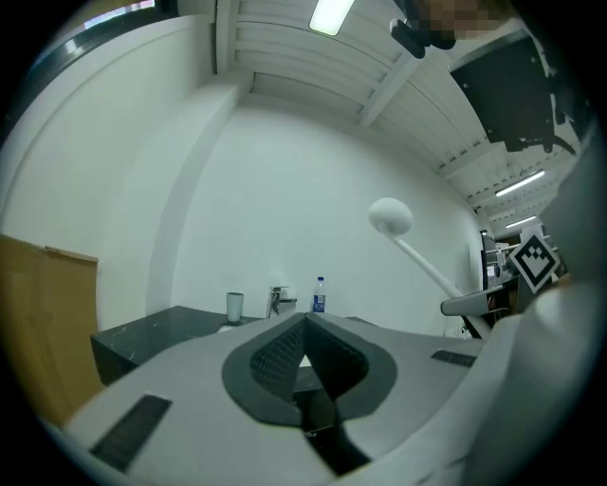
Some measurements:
* **3D distance between the spot at (226,133) and the spot at (375,274) (centimetres):** 159.0
* **dist the spot at (297,139) to the spot at (419,320) (centimetres):** 205.2
* **the spot at (419,320) camera depth (centimetres):** 110.4
* **the spot at (318,112) depth (from camera) (centimetres):** 126.9
